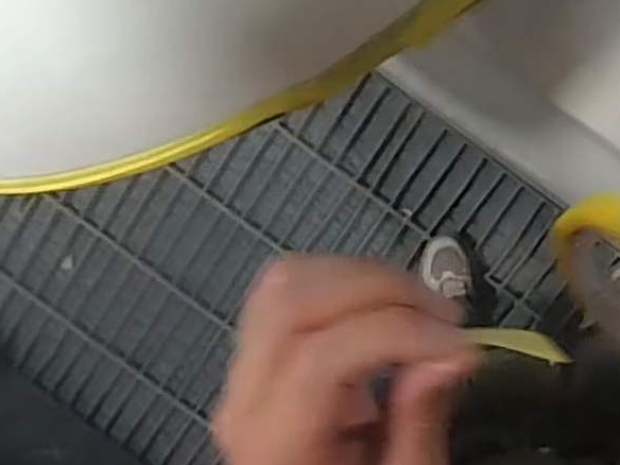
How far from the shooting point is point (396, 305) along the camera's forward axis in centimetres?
22.2

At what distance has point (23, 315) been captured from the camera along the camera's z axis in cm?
171.7

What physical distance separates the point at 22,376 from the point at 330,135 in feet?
2.57

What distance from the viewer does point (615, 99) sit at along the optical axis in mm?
349

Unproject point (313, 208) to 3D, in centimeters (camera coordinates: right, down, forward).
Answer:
(1.9, -4.3, 151.3)

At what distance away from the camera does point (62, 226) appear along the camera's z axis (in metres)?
1.67

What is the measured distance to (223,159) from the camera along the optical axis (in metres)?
1.55

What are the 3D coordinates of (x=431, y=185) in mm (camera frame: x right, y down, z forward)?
(225, -86, 1415)

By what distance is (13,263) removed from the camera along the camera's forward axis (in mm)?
1717

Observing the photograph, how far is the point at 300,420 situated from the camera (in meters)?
0.23

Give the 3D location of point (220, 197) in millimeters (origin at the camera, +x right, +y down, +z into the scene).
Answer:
(-151, -61, 1565)

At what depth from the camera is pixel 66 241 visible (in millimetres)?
1670

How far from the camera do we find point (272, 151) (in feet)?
4.97
